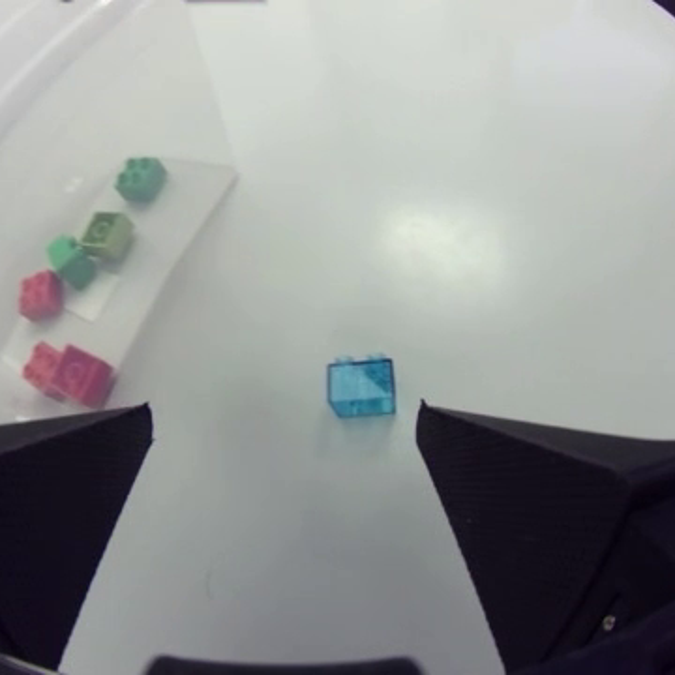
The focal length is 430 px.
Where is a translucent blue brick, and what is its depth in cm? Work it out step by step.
Pixel: (360, 389)
Edges: (327, 388), (394, 388)
Span in the image = 394 - 327 = 67 px
Actual span ≈ 3.1 cm
Distance from the camera = focal length * actual span / span in the image = 430 * 3.1 / 67 = 19.9 cm
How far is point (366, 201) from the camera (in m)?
0.277
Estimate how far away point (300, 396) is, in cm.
22.9
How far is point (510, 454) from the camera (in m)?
0.064
